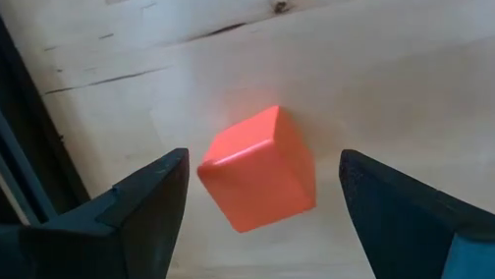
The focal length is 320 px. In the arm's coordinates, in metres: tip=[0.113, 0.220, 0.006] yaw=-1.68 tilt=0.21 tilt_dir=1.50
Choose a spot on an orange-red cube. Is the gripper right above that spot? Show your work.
Orange-red cube: at (259, 169)
Where the gripper would land: (271, 165)
Error right in the picture ≈ -0.002 m
Error up in the picture ≈ 0.004 m
Picture right, in the arm's axes = (cos(yaw), sin(yaw)) = (cos(-1.68), sin(-1.68)) = (-0.109, -0.994)
Picture up, in the arm's axes = (-sin(yaw), cos(yaw)) = (0.994, -0.109)
Move = error right × picture right + error up × picture up = -0.002 × (-0.109, -0.994) + 0.004 × (0.994, -0.109) = (0.004, 0.002) m
New position = tip + move = (0.113, 0.220) + (0.004, 0.002) = (0.117, 0.222) m
Length of the move = √(0.004² + 0.002²) = 0.004 m
Lined up (within 0.02 m)? 0.004 < 0.02, so yes
